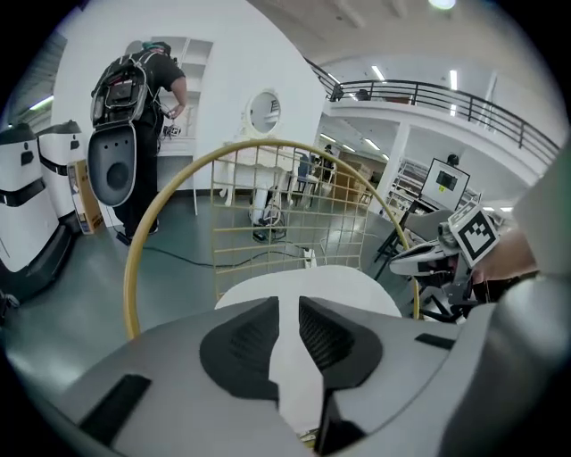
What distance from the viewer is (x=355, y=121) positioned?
335.8 cm

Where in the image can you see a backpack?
(135, 90)

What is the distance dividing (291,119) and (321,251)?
1942 millimetres

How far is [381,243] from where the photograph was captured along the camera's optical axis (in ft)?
5.692

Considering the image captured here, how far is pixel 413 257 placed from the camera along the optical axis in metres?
0.176

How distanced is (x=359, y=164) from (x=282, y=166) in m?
2.726

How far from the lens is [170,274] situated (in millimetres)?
625

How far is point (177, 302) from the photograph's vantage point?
0.516 meters

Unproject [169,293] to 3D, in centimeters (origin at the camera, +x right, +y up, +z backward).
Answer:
(-63.3, -33.4, -53.5)

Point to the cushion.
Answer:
[312,278]

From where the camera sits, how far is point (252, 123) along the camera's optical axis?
146.3 cm

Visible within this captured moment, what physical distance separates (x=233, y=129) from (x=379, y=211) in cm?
330.9

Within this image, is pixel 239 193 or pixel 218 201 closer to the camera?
pixel 218 201

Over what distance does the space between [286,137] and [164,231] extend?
78.04 inches

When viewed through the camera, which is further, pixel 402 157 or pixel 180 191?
pixel 402 157

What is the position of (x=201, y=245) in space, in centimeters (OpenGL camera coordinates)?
(-65.3, -11.0, -90.0)

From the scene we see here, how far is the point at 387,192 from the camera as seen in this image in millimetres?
2644

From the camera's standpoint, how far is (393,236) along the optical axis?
1.042 m

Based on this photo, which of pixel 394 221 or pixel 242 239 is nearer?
pixel 394 221
